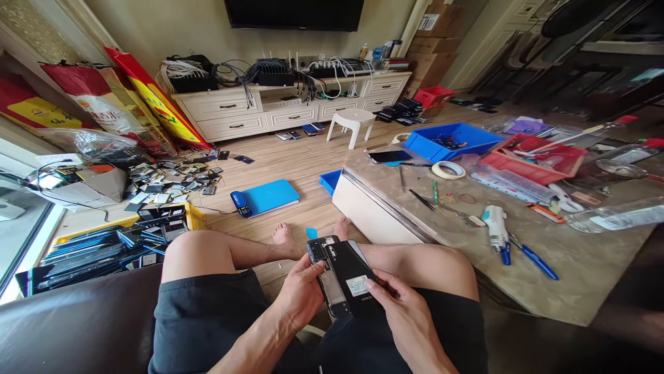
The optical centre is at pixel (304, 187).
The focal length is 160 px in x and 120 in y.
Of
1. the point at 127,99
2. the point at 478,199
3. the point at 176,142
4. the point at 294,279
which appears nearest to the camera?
the point at 294,279

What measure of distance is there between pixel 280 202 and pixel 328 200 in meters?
0.292

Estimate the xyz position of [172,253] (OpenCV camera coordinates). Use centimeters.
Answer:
(-28.0, 18.5, 34.2)

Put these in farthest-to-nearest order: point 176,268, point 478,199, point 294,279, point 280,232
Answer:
point 280,232 → point 478,199 → point 176,268 → point 294,279

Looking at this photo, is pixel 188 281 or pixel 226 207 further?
pixel 226 207

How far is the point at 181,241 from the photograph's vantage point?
0.361 m

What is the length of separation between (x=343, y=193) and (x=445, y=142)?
0.546 meters

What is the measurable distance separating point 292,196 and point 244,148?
2.628ft

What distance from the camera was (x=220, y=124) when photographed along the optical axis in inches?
48.04

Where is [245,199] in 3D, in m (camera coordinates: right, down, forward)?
(-0.336, 0.092, 0.918)

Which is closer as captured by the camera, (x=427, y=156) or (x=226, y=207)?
(x=427, y=156)

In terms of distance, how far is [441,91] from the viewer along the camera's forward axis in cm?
185.2

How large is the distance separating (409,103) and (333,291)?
2293 mm

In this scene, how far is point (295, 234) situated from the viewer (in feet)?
2.649

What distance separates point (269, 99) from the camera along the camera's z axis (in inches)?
52.28

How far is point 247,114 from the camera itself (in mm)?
1219

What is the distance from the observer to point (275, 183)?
1009 mm

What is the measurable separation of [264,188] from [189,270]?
70.6 centimetres

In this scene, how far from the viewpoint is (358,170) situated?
0.593 m

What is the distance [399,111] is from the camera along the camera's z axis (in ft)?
5.724

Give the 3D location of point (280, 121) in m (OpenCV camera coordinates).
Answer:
(-0.213, -0.737, 1.380)

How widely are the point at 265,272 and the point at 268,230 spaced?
0.230 m
